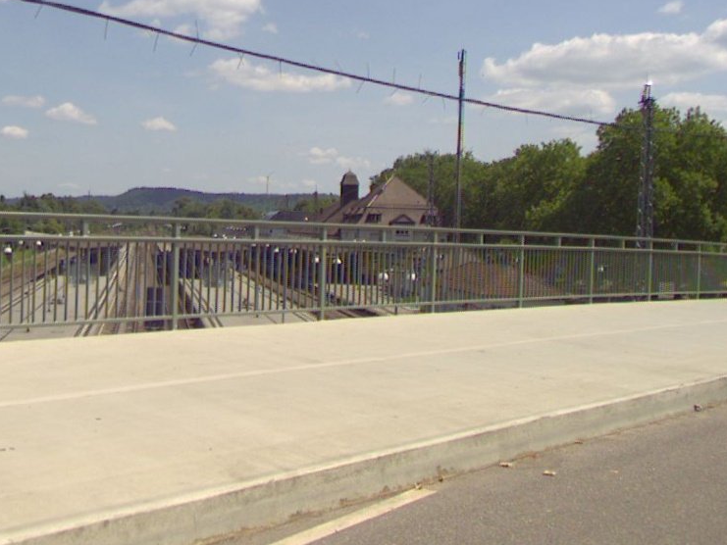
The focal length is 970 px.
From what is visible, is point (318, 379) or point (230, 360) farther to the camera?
point (230, 360)

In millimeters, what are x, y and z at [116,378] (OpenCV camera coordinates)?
(-1910, 810, 7402)

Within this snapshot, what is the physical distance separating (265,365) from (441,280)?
666 centimetres

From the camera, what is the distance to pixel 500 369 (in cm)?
945

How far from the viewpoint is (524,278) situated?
16892mm

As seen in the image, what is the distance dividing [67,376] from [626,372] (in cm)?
529

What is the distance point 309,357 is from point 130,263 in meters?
2.33

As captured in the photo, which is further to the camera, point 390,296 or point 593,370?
point 390,296

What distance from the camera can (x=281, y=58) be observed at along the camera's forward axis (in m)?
12.7

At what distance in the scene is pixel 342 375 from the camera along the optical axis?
326 inches

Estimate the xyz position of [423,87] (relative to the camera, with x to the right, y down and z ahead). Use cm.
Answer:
(85, -270, 1528)

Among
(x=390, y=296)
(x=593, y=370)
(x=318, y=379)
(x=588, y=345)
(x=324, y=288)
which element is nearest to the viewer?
(x=318, y=379)

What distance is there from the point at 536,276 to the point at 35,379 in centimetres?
1143

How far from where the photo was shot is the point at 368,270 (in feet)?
44.2

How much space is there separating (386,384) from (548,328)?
18.5 feet

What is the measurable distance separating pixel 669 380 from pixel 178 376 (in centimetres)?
448

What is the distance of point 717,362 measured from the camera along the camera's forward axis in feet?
36.7

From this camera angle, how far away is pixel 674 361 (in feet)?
36.0

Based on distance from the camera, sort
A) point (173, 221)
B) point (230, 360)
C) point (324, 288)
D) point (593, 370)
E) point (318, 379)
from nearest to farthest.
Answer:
point (318, 379) < point (230, 360) < point (593, 370) < point (173, 221) < point (324, 288)

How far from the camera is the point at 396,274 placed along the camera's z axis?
549 inches

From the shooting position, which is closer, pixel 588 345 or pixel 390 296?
pixel 588 345

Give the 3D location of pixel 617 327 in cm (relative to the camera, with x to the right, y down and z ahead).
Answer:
(324, 69, 1412)

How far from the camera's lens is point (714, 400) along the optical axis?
33.1 feet
